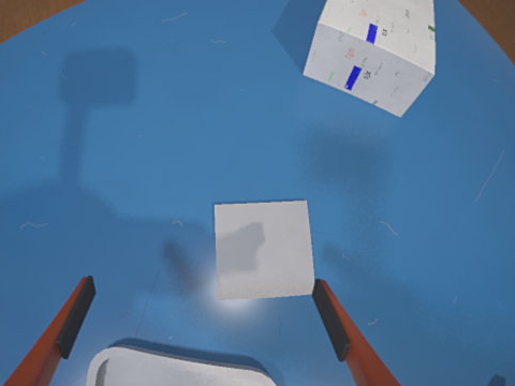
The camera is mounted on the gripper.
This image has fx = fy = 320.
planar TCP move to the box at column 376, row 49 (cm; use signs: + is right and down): 11.8, -11.4
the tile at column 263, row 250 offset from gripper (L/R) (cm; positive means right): 3.7
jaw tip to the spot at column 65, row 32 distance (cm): 29.7
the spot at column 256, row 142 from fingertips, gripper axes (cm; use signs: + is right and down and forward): 3.8, -4.1, 11.3
